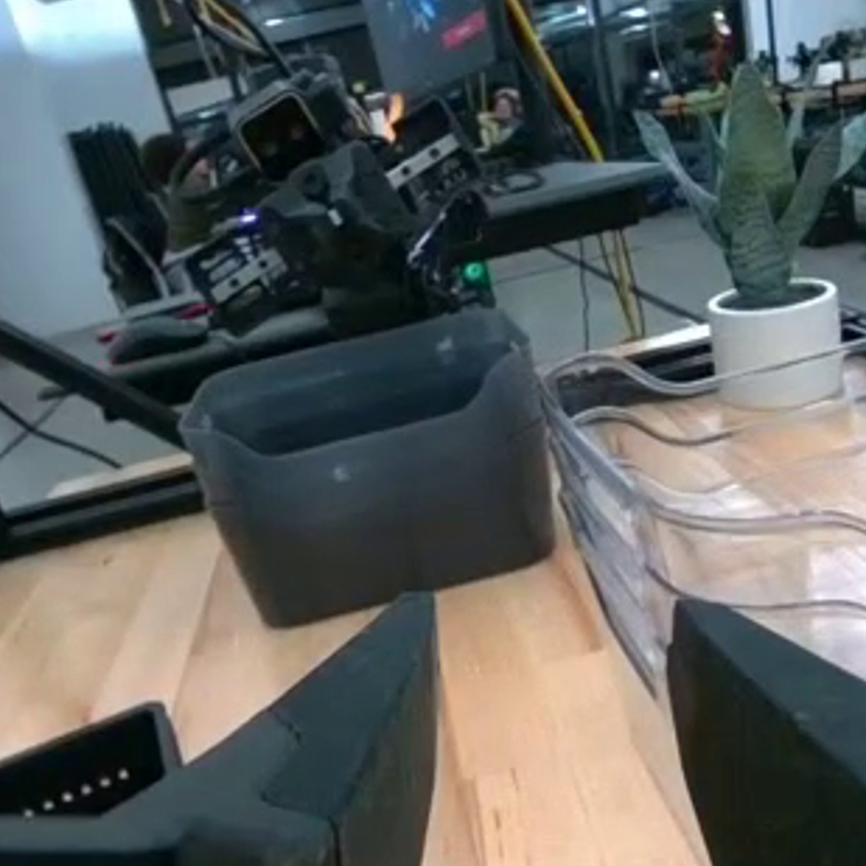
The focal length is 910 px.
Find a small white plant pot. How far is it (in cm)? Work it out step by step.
Position in the image: (760, 337)
Opposite edges: (712, 352), (838, 338)
Size in pixels = √((838 - 712)² + (352 - 338)²) = 127 px
True size ≈ 8.6 cm
Distance = focal length · true size / size in pixels = 910 · 8.6 / 127 = 61.6 cm
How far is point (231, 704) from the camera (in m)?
0.458
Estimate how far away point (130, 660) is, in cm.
52.0
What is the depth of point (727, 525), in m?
0.454
